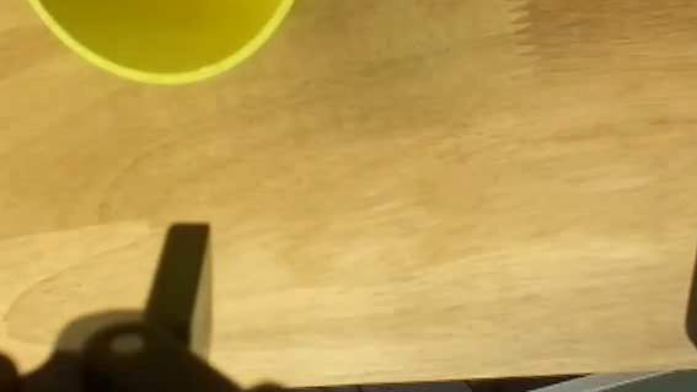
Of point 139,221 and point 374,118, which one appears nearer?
point 374,118

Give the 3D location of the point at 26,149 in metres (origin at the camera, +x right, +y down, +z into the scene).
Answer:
(-0.120, -0.017, 0.327)

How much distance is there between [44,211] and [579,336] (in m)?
0.195

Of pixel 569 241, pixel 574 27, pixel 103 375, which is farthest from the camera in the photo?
pixel 569 241

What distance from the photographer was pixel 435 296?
0.297 metres

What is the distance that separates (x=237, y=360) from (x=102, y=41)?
0.152 m

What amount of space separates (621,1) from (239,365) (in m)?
0.182

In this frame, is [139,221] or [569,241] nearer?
[569,241]

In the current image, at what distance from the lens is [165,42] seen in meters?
0.223

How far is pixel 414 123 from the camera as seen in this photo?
277 mm

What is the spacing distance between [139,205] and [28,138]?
5.0cm

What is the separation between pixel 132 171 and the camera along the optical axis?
0.316 metres

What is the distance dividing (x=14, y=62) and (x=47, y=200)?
0.054m

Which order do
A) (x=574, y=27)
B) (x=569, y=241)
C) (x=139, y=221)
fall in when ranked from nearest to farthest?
(x=574, y=27) → (x=569, y=241) → (x=139, y=221)

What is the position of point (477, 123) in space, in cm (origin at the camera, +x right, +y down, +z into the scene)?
(3.8, -2.2, 27.1)

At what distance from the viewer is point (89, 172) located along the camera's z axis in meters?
0.322

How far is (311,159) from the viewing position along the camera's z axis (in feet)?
0.958

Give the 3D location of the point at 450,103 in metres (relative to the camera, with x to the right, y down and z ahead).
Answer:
(0.030, -0.028, 0.271)

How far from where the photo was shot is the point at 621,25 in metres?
0.249

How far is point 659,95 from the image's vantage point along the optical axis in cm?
25.3

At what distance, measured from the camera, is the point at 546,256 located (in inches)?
11.03

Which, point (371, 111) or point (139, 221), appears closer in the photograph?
point (371, 111)
